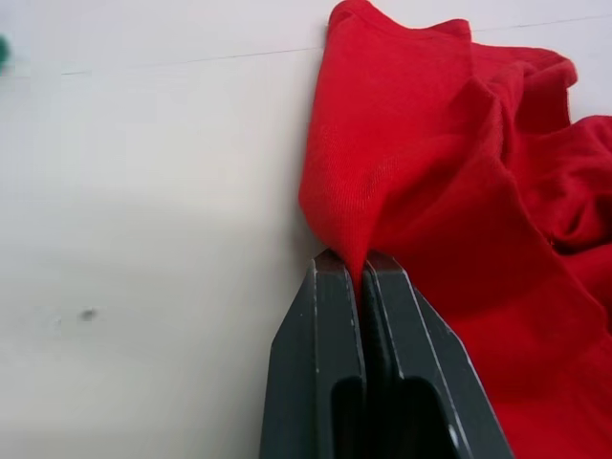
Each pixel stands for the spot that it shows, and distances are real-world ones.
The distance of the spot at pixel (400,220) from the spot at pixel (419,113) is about 0.07 m.
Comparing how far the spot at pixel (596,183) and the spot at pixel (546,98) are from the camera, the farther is the spot at pixel (546,98).
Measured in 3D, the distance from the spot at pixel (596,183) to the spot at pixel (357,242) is 0.10 m.
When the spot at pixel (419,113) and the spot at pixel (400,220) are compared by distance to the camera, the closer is the spot at pixel (400,220).
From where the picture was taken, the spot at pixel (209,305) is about 0.10 m away.
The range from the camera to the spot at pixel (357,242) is 0.08 m.
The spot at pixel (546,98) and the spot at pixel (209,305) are 0.16 m apart.
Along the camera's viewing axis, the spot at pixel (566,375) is 0.08 m out.
